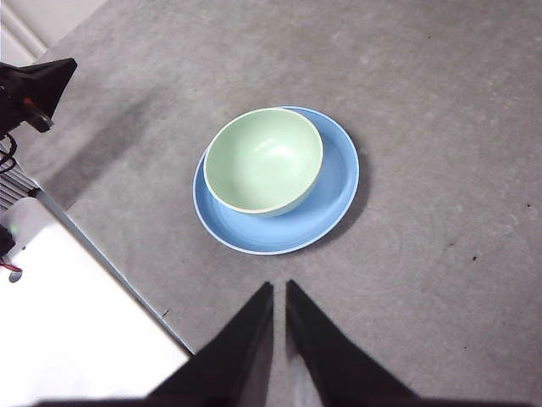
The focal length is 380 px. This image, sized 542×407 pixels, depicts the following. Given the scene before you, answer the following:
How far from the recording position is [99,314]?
1.455 ft

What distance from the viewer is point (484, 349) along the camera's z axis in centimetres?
34.5

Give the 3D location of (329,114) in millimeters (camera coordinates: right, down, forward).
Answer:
(68, -114, 500)

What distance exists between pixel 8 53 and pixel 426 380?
1511 mm

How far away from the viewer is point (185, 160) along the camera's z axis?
51.9 cm

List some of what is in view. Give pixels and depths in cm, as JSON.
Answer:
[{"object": "plate", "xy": [335, 191], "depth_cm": 43.7}, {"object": "bowl", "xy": [263, 159], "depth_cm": 47.2}]

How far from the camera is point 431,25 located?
0.53 m

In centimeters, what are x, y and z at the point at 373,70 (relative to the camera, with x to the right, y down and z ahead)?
(12.9, -17.7, 51.6)

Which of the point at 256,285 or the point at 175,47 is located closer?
the point at 256,285

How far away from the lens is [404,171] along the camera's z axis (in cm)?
43.8

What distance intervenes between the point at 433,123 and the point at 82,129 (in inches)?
19.80

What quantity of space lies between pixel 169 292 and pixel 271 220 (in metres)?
0.14

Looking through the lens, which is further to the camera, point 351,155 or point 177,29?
point 177,29

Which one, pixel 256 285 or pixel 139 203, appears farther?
pixel 139 203

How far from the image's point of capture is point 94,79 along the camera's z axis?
63.6cm

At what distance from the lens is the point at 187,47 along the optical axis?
62.2 centimetres

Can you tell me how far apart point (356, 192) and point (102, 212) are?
0.33 m

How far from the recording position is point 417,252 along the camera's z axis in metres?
0.40
